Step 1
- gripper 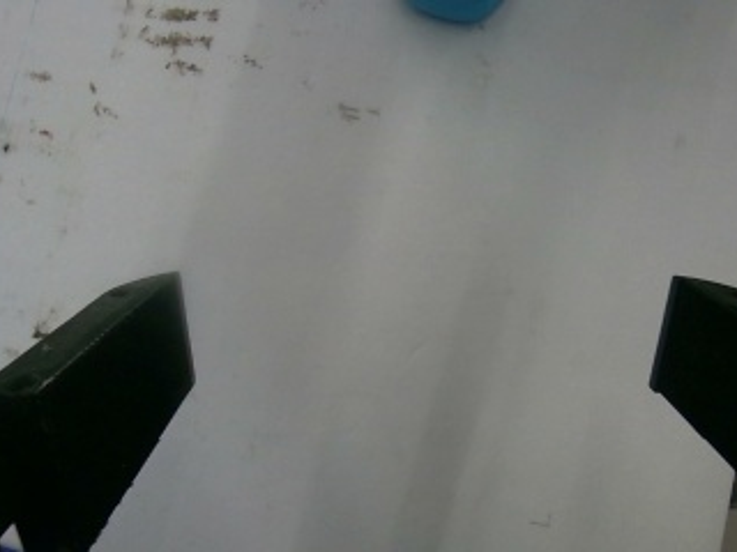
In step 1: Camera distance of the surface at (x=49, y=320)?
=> About 19.1 centimetres
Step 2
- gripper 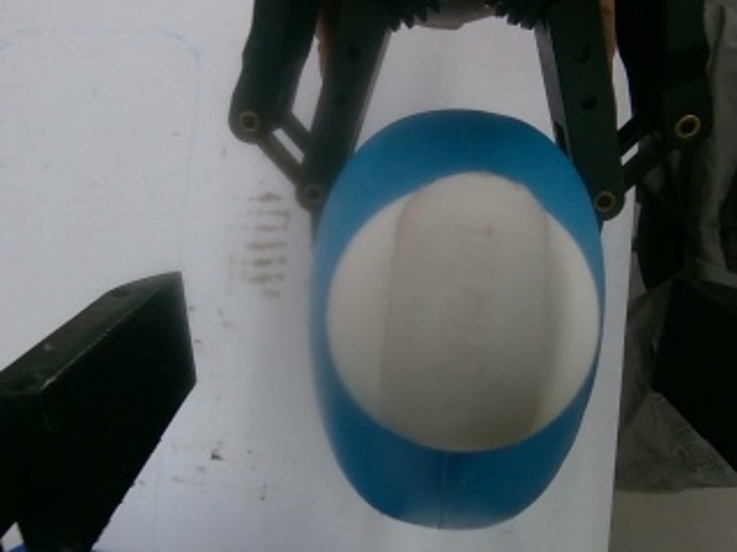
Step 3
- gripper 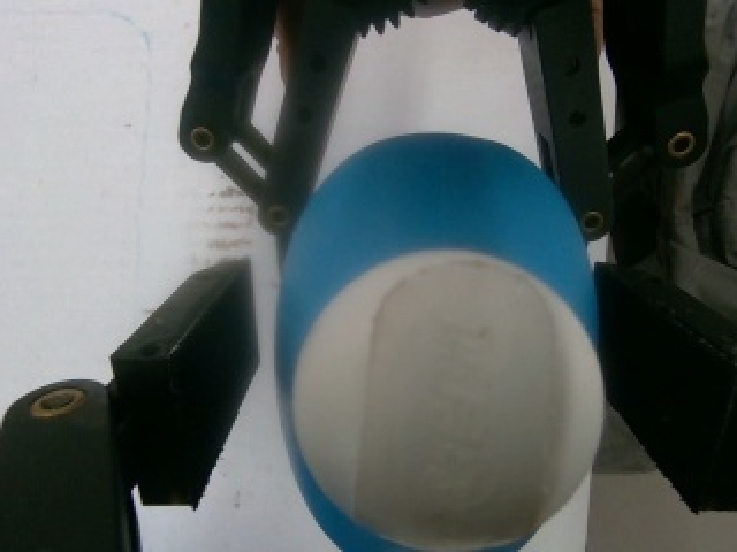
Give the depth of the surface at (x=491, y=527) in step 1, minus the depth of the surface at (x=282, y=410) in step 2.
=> -16.1 centimetres
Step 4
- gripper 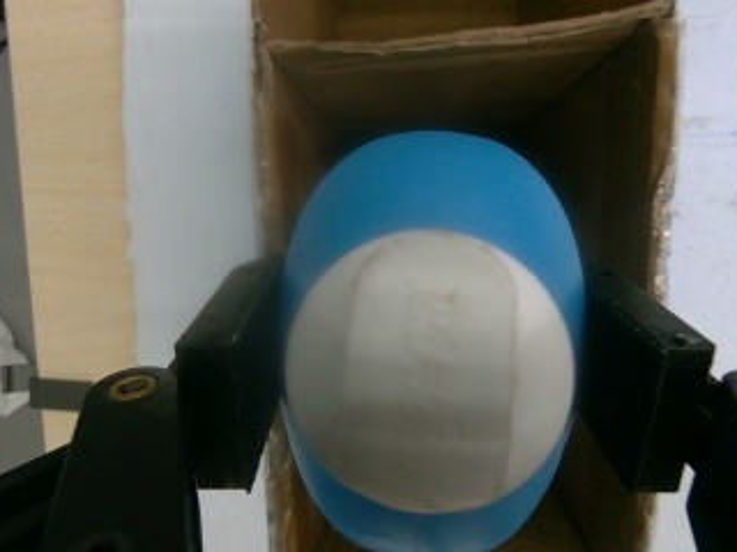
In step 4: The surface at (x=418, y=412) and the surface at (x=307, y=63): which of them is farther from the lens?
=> The surface at (x=307, y=63)
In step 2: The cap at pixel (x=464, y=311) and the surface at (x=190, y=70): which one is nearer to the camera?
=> The cap at pixel (x=464, y=311)
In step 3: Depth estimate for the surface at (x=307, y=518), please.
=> About 32.1 centimetres
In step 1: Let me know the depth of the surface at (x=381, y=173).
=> About 18.9 centimetres
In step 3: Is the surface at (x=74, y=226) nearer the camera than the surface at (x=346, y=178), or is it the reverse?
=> The surface at (x=346, y=178)
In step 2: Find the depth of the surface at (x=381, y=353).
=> About 5.8 centimetres
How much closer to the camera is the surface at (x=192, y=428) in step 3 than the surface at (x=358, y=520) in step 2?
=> 23.4 centimetres
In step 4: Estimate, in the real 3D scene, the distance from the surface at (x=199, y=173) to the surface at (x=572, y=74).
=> About 21.6 centimetres
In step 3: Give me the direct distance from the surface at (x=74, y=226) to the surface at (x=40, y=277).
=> About 4.2 centimetres
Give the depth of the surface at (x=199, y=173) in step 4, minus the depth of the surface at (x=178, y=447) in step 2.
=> -4.9 centimetres
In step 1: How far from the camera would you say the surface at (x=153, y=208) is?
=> About 19.3 centimetres
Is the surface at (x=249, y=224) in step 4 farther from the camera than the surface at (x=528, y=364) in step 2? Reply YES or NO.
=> YES
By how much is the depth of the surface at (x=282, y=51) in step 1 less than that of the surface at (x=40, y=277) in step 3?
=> 14.2 centimetres
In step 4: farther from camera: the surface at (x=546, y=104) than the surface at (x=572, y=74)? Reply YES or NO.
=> YES
